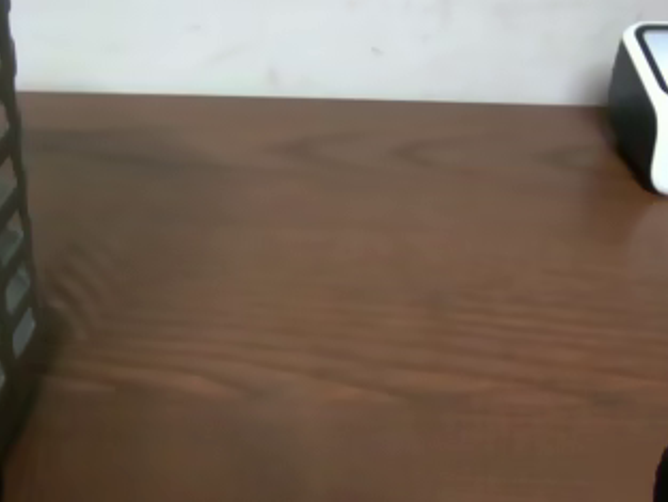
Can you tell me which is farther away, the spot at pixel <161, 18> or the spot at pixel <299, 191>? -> The spot at pixel <161, 18>
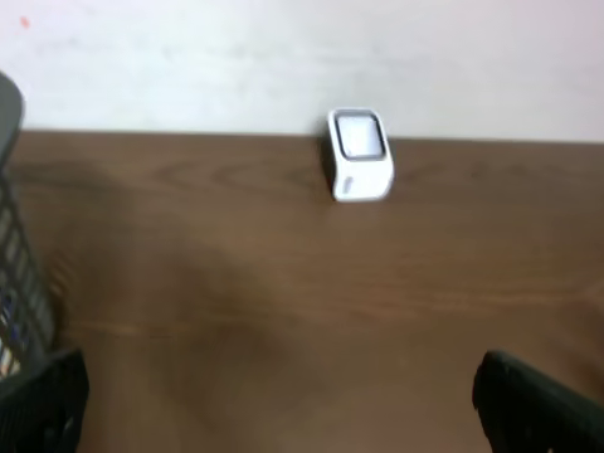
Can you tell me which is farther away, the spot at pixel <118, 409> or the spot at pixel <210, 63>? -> The spot at pixel <210, 63>
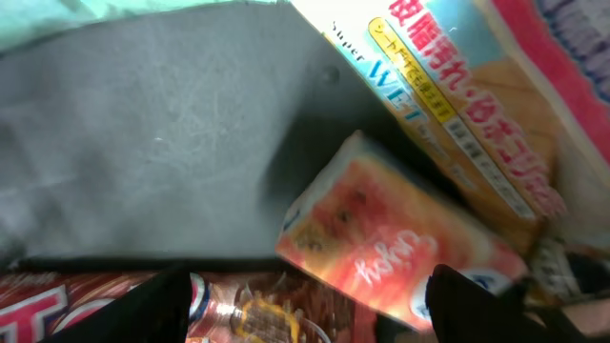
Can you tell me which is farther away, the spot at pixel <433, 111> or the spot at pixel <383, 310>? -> The spot at pixel <383, 310>
